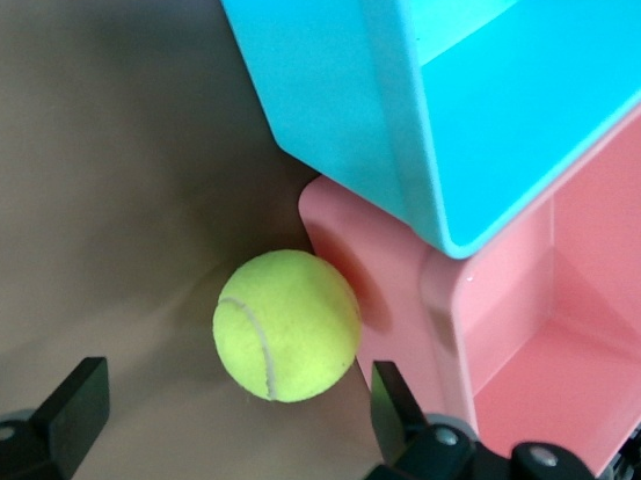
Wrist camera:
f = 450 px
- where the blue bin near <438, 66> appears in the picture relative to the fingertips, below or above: above
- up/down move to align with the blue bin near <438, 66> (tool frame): up by 12.7 cm
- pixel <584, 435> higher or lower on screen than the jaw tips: lower
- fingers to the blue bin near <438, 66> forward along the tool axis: 9.7 cm
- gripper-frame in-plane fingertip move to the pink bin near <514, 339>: right by 24.2 cm, then down by 9.5 cm
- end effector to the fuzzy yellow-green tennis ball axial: 1.6 cm
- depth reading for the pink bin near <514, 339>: 42.3 cm
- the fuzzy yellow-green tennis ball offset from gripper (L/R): right by 1.6 cm
